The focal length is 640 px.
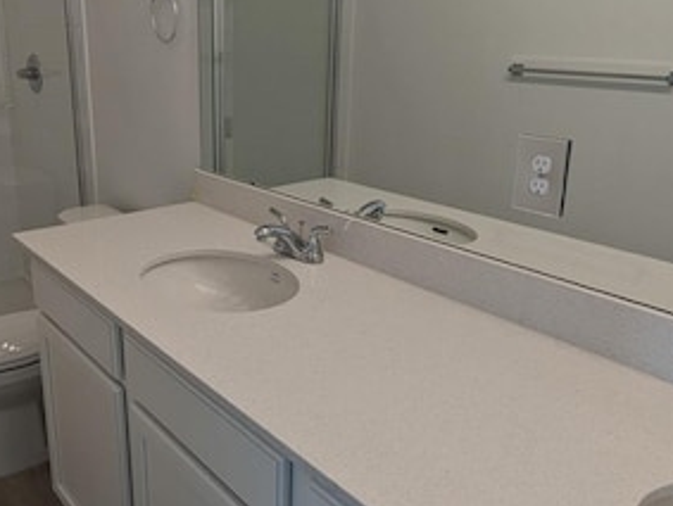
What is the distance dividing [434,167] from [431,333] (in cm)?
38

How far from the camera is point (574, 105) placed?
3.73 feet

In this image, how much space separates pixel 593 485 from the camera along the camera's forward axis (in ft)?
2.67

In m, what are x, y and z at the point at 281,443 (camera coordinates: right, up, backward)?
(-0.08, -0.25, -0.86)

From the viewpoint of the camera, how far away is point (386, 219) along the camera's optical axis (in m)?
1.48

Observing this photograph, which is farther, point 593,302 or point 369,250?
point 369,250

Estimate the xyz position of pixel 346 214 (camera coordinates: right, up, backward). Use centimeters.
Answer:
(1, 10, -154)

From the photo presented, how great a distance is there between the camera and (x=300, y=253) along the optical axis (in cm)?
152

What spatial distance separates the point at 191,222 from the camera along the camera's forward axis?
70.5 inches

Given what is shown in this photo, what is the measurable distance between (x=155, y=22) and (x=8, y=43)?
1.17 metres

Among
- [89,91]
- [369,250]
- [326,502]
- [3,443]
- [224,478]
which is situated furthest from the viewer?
[89,91]

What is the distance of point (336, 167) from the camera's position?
62.1 inches

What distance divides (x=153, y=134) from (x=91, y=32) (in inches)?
22.4

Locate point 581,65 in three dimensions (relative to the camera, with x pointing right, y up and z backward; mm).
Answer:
(402, 319, -1107)

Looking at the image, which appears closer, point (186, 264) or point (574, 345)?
point (574, 345)

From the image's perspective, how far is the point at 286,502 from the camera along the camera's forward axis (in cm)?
93

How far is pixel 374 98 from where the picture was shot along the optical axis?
1450 mm

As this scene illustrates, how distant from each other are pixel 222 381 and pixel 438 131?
69 cm

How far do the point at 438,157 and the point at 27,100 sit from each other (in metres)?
2.15

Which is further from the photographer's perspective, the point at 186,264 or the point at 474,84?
the point at 186,264

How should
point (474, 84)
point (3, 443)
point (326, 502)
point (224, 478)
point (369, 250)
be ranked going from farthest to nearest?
point (3, 443)
point (369, 250)
point (474, 84)
point (224, 478)
point (326, 502)

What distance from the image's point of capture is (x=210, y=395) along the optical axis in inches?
39.5

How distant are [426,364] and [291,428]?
28 centimetres
